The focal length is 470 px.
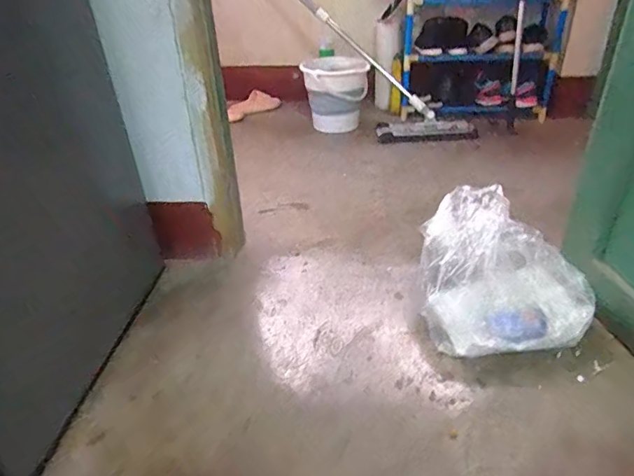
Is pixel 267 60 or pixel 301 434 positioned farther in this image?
pixel 267 60

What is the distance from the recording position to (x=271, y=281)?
3.482 ft

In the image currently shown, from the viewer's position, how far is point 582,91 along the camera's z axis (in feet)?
5.007

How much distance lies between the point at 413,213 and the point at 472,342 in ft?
1.562

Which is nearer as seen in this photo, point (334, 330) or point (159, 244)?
point (334, 330)

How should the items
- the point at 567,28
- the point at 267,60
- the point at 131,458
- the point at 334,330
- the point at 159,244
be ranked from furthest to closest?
the point at 267,60, the point at 567,28, the point at 159,244, the point at 334,330, the point at 131,458

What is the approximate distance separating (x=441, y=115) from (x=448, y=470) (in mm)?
1244

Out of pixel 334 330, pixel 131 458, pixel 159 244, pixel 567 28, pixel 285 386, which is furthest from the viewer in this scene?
pixel 567 28

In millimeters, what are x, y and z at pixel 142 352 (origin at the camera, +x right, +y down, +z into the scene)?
(-329, 215, 892)

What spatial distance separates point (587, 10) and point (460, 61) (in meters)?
0.385

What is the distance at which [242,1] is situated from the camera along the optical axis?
179.0 cm

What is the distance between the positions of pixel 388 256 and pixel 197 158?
47.9 centimetres

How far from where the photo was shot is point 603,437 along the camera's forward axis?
2.300 feet

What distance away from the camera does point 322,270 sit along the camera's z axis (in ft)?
3.554

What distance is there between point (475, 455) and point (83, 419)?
2.023 ft

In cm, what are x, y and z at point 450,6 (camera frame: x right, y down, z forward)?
(43.3, -75.0, 153.9)

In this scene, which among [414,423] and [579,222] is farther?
[579,222]

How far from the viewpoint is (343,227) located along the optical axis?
1.217m

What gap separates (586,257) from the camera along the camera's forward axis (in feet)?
2.877

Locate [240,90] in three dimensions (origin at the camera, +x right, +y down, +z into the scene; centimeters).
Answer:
(-32.4, -62.3, 200.6)

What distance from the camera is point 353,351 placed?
2.887ft

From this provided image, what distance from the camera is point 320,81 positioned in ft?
5.373

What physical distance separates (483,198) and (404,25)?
3.044 ft
